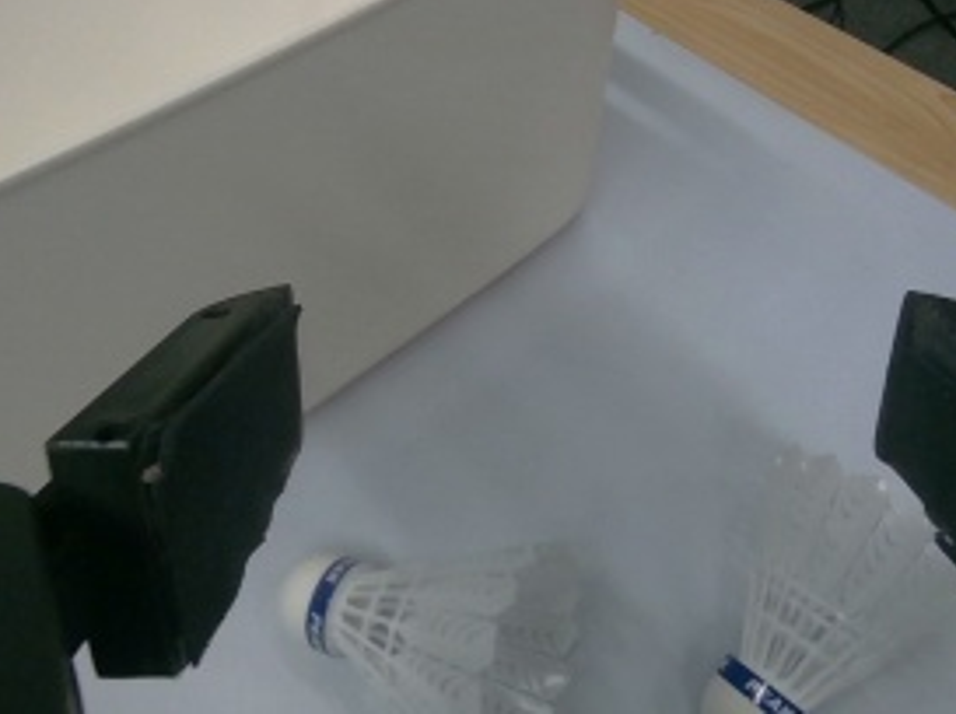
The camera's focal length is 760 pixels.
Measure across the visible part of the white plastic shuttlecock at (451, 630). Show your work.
Real span ≈ 7.6 cm
Opposite edges: (302, 630), (576, 630)
Span in the image = 576 − 302 = 274 px
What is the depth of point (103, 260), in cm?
15.0
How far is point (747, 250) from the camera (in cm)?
30.2
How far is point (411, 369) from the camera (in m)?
0.271
